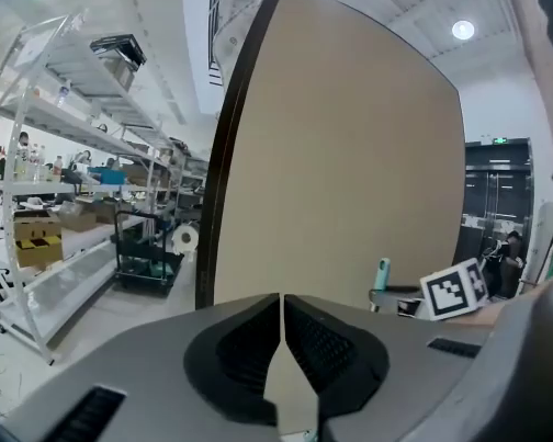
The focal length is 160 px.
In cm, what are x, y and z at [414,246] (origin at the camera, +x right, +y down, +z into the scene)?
(41.8, 8.4, 41.2)

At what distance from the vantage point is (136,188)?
1848mm

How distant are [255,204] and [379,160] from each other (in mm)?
317

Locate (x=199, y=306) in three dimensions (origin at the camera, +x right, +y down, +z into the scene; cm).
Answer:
(-17.5, 19.4, 33.8)

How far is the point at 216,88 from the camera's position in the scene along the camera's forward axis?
253.9cm

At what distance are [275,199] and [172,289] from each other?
5.930 feet

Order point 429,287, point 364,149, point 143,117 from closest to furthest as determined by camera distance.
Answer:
point 429,287 < point 364,149 < point 143,117

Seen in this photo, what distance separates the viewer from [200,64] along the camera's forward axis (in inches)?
66.65

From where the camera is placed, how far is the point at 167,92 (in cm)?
209.0

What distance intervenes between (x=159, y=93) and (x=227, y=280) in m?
3.526

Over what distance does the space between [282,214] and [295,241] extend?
0.062 meters

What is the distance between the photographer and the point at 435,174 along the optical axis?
1.314 ft

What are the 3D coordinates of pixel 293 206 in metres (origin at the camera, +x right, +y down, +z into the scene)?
(0.033, -0.028, 0.319)

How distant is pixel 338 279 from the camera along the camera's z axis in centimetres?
36.5

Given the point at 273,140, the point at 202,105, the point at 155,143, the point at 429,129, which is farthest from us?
the point at 202,105

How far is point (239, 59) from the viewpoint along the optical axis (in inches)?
10.33

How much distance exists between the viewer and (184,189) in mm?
3259

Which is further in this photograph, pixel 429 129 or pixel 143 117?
pixel 143 117

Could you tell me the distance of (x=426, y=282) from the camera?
18.7 cm

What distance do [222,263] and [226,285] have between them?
0.157 feet

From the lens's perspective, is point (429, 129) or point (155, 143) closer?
point (429, 129)

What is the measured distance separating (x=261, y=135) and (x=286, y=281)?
0.298 m

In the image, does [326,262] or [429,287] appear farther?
[326,262]
